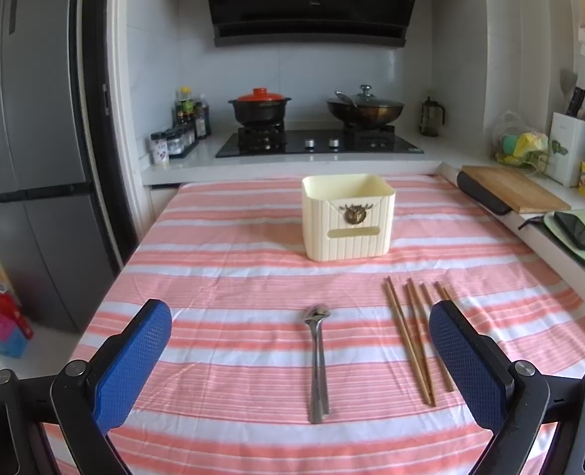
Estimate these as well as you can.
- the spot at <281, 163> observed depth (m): 0.929
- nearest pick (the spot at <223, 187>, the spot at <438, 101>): spot at <223, 187>
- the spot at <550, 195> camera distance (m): 0.622
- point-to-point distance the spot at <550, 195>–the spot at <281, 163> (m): 0.823
